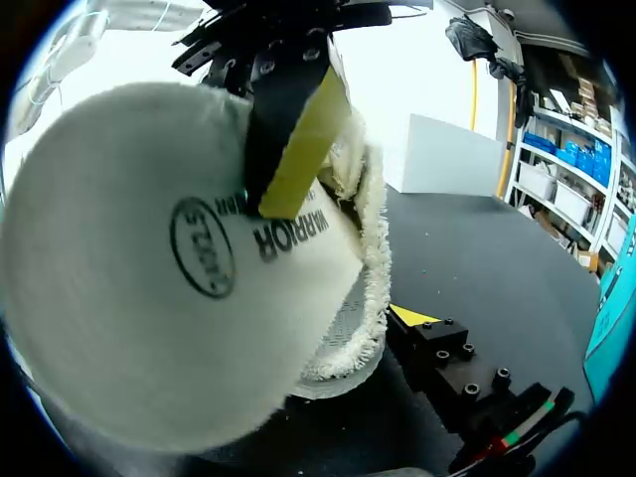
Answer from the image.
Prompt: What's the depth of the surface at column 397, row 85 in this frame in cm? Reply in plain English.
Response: The image puts the surface at column 397, row 85 at a depth of 123.0 centimeters.

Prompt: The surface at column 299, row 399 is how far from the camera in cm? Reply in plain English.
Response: The surface at column 299, row 399 appears at a camera distance of 8.4 centimeters.

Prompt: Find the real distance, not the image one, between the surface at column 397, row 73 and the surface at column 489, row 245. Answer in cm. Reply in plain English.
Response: The surface at column 397, row 73 and the surface at column 489, row 245 are 163.5 centimeters apart.

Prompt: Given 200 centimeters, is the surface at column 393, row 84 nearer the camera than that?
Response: yes

